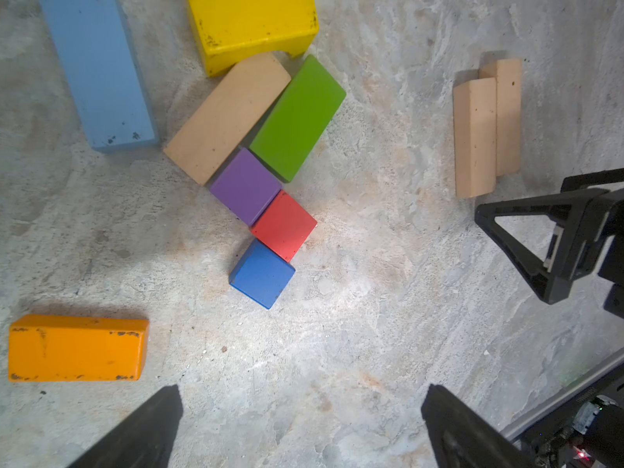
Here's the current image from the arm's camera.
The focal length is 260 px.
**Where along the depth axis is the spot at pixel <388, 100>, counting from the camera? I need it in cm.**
18.6

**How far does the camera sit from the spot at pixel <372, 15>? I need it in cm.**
17.5

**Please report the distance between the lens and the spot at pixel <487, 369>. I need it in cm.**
26.1

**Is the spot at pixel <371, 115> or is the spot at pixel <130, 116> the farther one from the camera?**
spot at pixel <371, 115>

